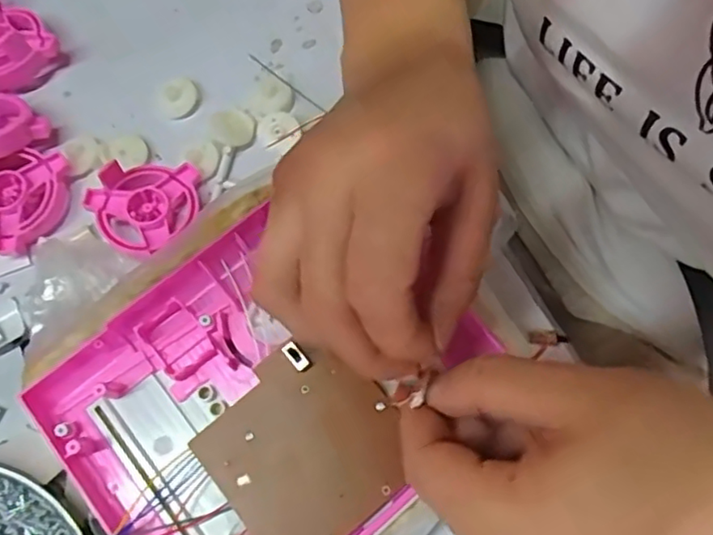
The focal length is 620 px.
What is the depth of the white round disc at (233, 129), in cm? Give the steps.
Edge pixels: (210, 128), (256, 128)
Real span ≈ 2.5 cm
Span in the image = 256 − 210 = 46 px
Depth = focal length × real span ÷ span in the image = 620 × 2.5 ÷ 46 = 33.7 cm
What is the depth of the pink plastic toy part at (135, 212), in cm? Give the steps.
Edge pixels: (83, 205), (201, 205)
Real span ≈ 5.9 cm
Span in the image = 201 − 83 = 118 px
Depth = focal length × real span ÷ span in the image = 620 × 5.9 ÷ 118 = 31.0 cm
